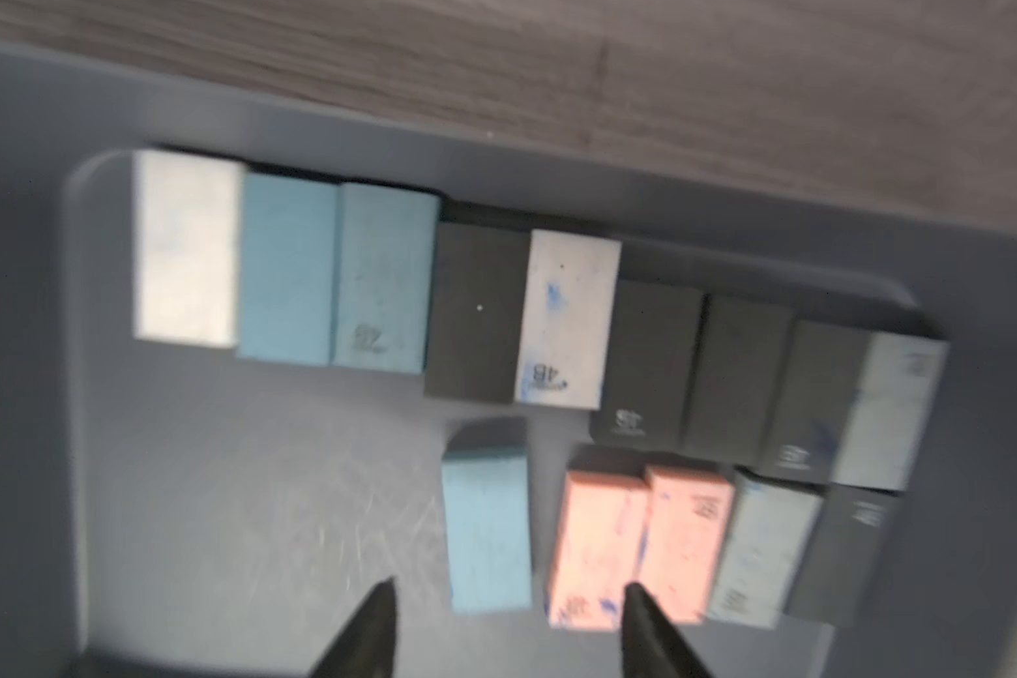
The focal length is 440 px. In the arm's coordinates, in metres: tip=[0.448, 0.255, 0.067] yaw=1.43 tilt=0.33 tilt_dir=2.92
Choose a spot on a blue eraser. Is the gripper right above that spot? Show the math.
Blue eraser: pixel (488, 534)
Going straight down, the gripper lands at: (519, 524)
Gap right in the image: about -0.009 m
Gap up in the image: about -0.003 m
Image right, in the arm's axes = (cos(yaw), sin(yaw)) = (cos(1.43), sin(1.43)) = (0.140, 0.990)
Image up, in the arm's axes = (-sin(yaw), cos(yaw)) = (-0.990, 0.140)
Move = gap right * image right + gap up * image up = -0.009 * (0.140, 0.990) + (-0.003) * (-0.990, 0.140) = (0.002, -0.009) m
Target = tip + move = (0.448, 0.255) + (0.002, -0.009) = (0.450, 0.246) m
Distance to move = sqrt(0.002^2 + (-0.009)^2) = 0.009 m
Lined up (within 0.02 m)? 0.009 < 0.02, so yes
